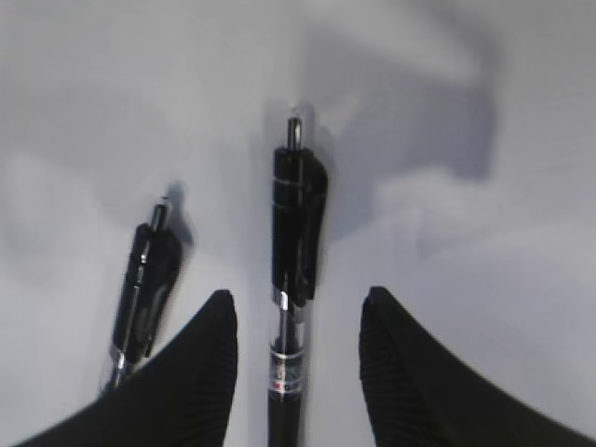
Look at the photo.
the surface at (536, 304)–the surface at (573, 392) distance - 39 millimeters
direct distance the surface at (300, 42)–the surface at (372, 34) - 20 millimeters
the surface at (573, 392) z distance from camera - 159 millimeters
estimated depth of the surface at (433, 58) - 125 millimeters
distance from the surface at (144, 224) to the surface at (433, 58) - 100 millimeters
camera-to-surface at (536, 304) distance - 149 millimeters
